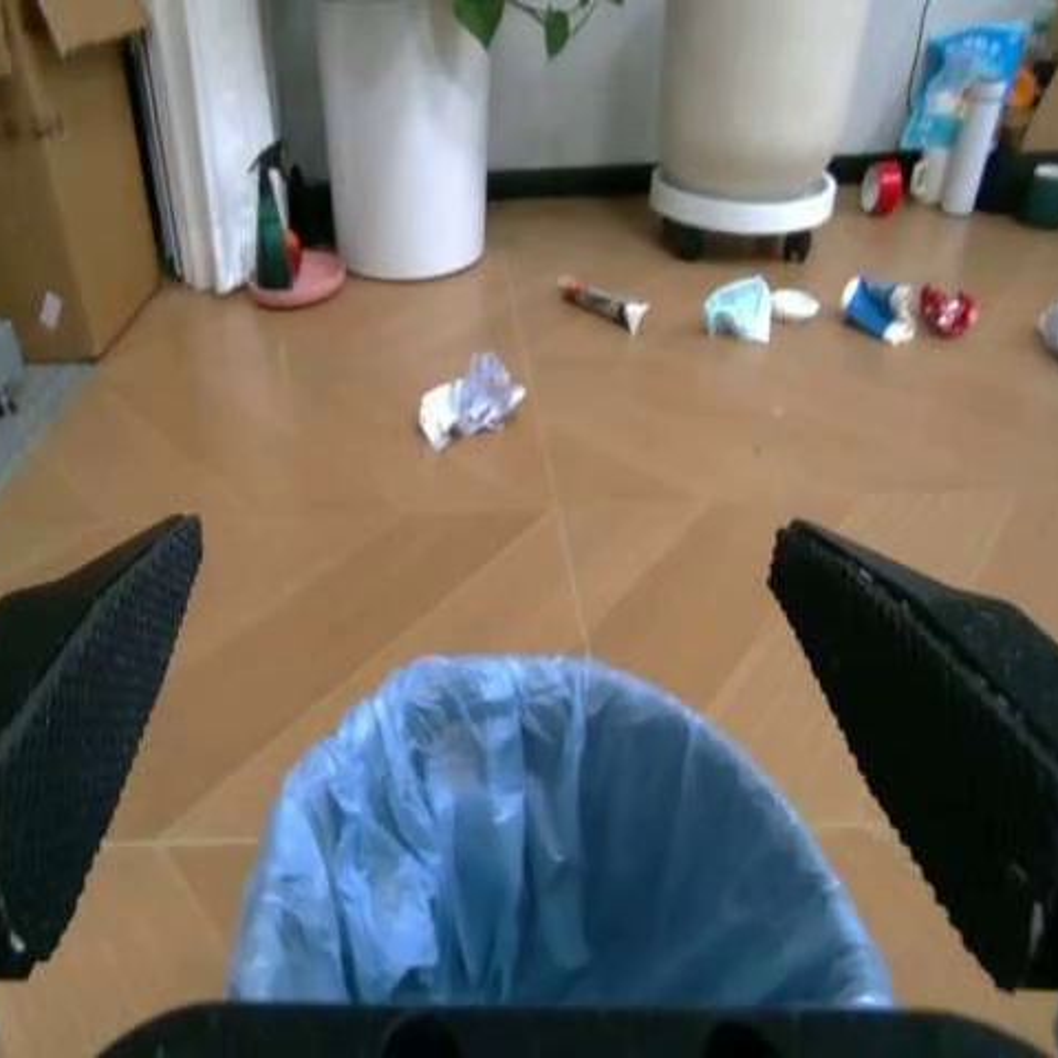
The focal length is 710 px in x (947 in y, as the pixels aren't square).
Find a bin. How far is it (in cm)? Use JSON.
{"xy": [556, 862], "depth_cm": 38.1}
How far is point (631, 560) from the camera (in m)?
0.824
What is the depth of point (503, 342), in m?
1.249
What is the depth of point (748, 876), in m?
0.311
